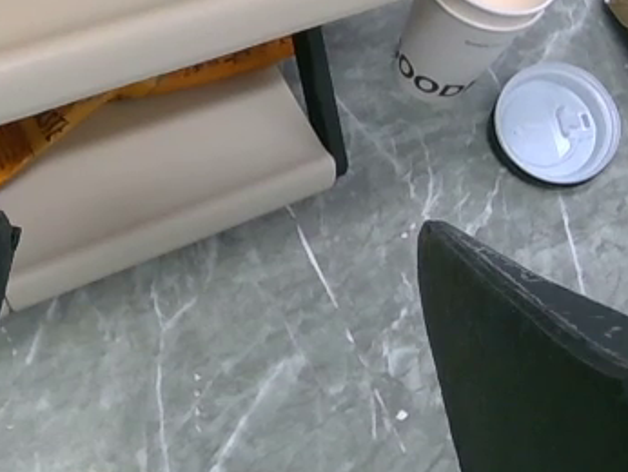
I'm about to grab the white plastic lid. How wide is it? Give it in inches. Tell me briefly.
Probably around 3.6 inches.

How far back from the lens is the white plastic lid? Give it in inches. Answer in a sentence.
I'd say 21.1 inches.

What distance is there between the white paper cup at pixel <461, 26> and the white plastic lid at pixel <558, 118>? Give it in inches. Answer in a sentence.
It's about 5.2 inches.

